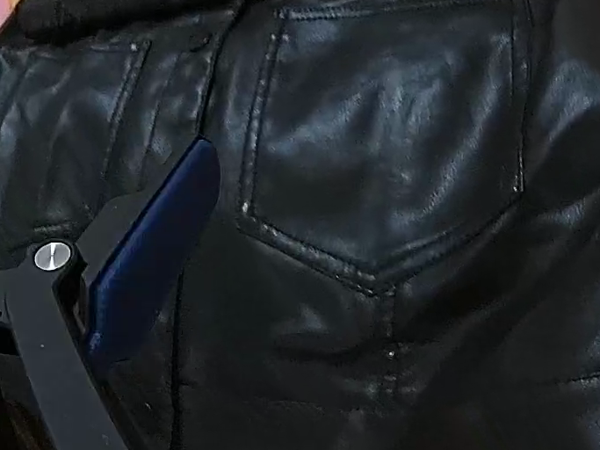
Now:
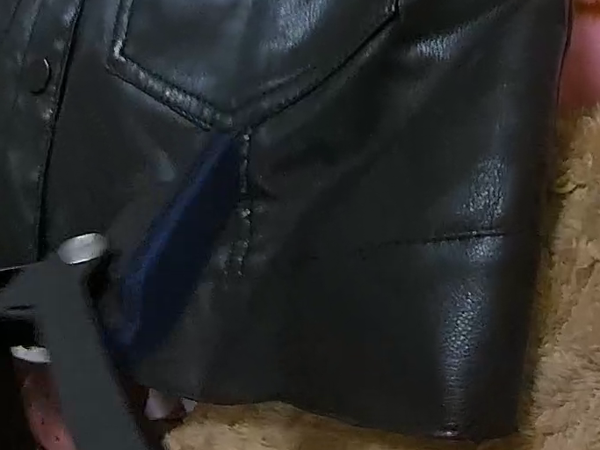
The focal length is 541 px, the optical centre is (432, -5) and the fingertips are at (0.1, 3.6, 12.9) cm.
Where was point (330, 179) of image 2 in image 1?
[474, 326]
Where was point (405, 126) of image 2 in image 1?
[537, 282]
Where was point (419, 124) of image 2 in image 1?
[554, 286]
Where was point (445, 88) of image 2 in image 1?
[572, 254]
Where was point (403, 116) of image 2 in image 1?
[535, 274]
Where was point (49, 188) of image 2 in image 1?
[181, 330]
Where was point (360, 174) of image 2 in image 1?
[506, 327]
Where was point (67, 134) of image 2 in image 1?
[196, 282]
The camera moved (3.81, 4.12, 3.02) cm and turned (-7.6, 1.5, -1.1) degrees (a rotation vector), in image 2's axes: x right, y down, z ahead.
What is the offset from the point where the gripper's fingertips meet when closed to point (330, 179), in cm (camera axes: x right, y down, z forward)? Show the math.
Same point in image 1: (474, 326)
Lens distortion: too large to triangulate
Depth by eye ~ 14.9 cm
Right of the camera ~ -3.0 cm
Down from the camera ~ 5.4 cm
Offset = (right, down, depth) - fingertips = (-3.0, 5.4, 14.9) - (0.1, 3.6, 12.9) = (-3.1, 1.8, 2.0) cm
Between the fingers? no
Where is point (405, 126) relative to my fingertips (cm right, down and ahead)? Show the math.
Same point in image 1: (537, 282)
Lens distortion: too large to triangulate
Depth by eye ~ 14.3 cm
Right of the camera = (x - centre x) * depth / focal length = (405 - 432) * 14.3 / 541 = -0.7 cm
Down from the camera = (y - centre y) * depth / focal length = (126 - (-5)) * 14.3 / 541 = 3.5 cm
Offset = (right, down, depth) - fingertips = (-0.7, 3.5, 14.3) - (0.1, 3.6, 12.9) = (-0.8, -0.1, 1.4) cm
Between the fingers? maybe
